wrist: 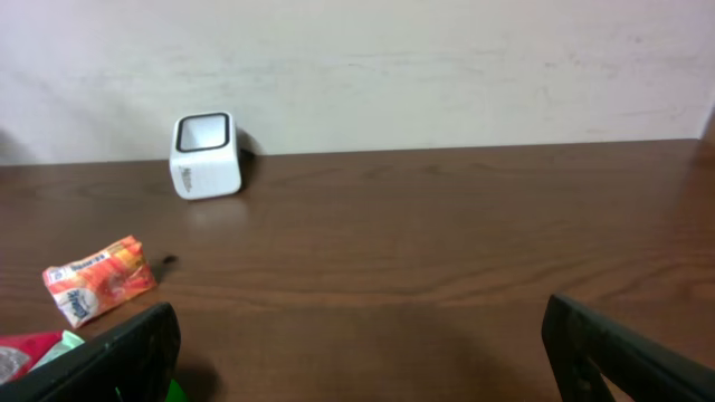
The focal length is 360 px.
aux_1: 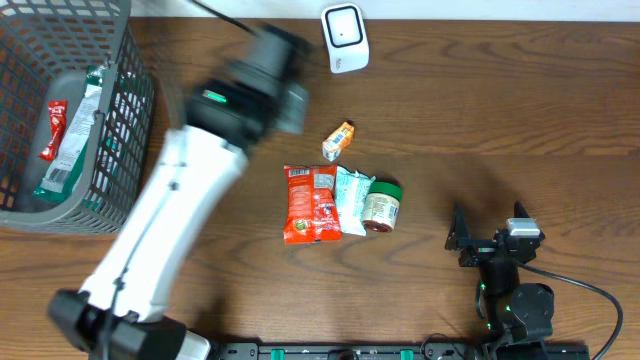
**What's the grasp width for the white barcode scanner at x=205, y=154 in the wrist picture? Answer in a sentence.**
I'd estimate 8.7 centimetres.

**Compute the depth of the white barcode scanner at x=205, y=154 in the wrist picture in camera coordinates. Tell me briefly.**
Depth: 47.2 centimetres.

